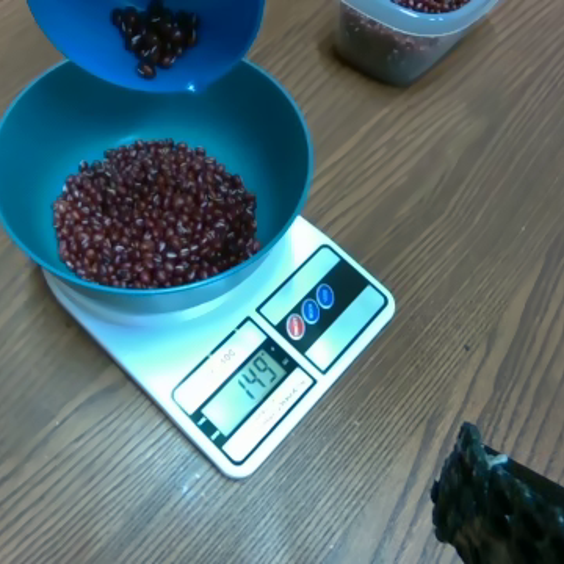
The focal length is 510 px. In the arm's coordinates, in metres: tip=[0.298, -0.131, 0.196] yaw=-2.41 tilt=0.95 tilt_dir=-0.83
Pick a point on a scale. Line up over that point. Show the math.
Scale: pixel (342, 298)
Spot straight below the gripper: (208, 524)
Error right in the image: about 0.083 m
Error up in the image: about 0.128 m
Image right, in the arm's axes = (cos(yaw), sin(yaw)) = (cos(-2.41), sin(-2.41)) = (-0.744, -0.668)
Image up, in the arm's axes = (-sin(yaw), cos(yaw)) = (0.668, -0.744)
Move = error right * image right + error up * image up = 0.083 * (-0.744, -0.668) + 0.128 * (0.668, -0.744) = (0.024, -0.151) m
New position = tip + move = (0.298, -0.131) + (0.024, -0.151) = (0.322, -0.282) m
Length of the move = sqrt(0.024^2 + (-0.151)^2) = 0.153 m
Lined up before the move (within 0.02 m)? 0.153 >= 0.02, so no
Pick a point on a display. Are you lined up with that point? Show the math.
Display: pixel (253, 381)
Spot straight below the gripper: (208, 524)
Error right in the image: about 0.026 m
Error up in the image: about 0.075 m
Image right, in the arm's axes = (cos(yaw), sin(yaw)) = (cos(-2.41), sin(-2.41)) = (-0.744, -0.668)
Image up, in the arm's axes = (-sin(yaw), cos(yaw)) = (0.668, -0.744)
Move = error right * image right + error up * image up = 0.026 * (-0.744, -0.668) + 0.075 * (0.668, -0.744) = (0.031, -0.073) m
New position = tip + move = (0.298, -0.131) + (0.031, -0.073) = (0.329, -0.204) m
Length of the move = sqrt(0.031^2 + (-0.073)^2) = 0.079 m
Lined up (within 0.02 m)? 0.079 >= 0.02, so no
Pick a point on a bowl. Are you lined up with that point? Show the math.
Bowl: pixel (19, 173)
Spot straight below the gripper: (208, 524)
Error right in the image: about -0.106 m
Error up in the image: about 0.171 m
Image right, in the arm's axes = (cos(yaw), sin(yaw)) = (cos(-2.41), sin(-2.41)) = (-0.744, -0.668)
Image up, in the arm's axes = (-sin(yaw), cos(yaw)) = (0.668, -0.744)
Move = error right * image right + error up * image up = -0.106 * (-0.744, -0.668) + 0.171 * (0.668, -0.744) = (0.193, -0.056) m
New position = tip + move = (0.298, -0.131) + (0.193, -0.056) = (0.491, -0.187) m
Length of the move = sqrt(0.193^2 + (-0.056)^2) = 0.201 m
Lined up (within 0.02 m)? 0.201 >= 0.02, so no
